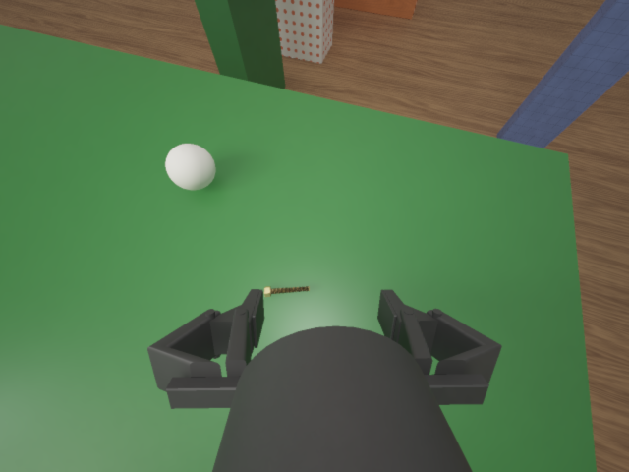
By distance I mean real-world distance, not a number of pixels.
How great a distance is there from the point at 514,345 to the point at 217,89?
0.41 m

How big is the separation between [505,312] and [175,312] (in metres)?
0.27

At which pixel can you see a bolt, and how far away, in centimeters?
[283, 290], 20.6 centimeters

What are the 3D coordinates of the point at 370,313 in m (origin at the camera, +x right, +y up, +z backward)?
(0.045, -0.062, -0.203)

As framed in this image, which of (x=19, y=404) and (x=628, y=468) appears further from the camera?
(x=628, y=468)

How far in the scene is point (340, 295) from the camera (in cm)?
20.9

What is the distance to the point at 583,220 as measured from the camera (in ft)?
4.10

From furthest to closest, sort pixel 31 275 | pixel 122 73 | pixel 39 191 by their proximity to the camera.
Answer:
pixel 122 73 > pixel 39 191 > pixel 31 275

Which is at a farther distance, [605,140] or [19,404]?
[605,140]

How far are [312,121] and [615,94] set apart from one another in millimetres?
2505

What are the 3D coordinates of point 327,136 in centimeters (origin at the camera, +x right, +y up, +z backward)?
(1.5, 11.3, -28.6)

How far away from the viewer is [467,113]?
5.187ft

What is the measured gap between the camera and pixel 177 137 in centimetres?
28.8

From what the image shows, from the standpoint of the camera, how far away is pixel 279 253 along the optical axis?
22.6cm

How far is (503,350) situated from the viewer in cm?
19.0

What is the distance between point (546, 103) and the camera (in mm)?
1211

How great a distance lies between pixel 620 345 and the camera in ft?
3.31

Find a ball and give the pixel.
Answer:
(190, 166)

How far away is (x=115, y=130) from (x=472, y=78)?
7.113 feet
